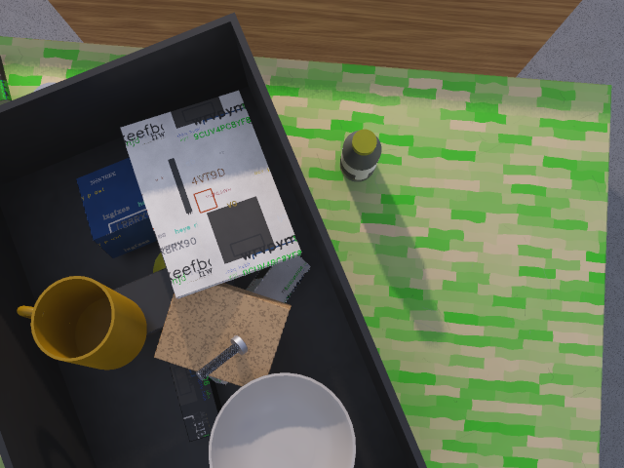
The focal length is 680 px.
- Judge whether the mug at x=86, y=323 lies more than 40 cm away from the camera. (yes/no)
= Yes.
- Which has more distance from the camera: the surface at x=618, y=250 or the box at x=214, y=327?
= surface at x=618, y=250
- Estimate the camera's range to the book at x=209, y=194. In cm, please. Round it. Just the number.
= 81
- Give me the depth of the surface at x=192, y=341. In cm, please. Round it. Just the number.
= 80
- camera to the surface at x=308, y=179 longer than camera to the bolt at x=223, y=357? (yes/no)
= Yes.
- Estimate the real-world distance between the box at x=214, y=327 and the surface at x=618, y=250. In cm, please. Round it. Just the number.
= 126
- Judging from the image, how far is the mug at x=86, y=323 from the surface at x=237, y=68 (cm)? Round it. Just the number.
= 37
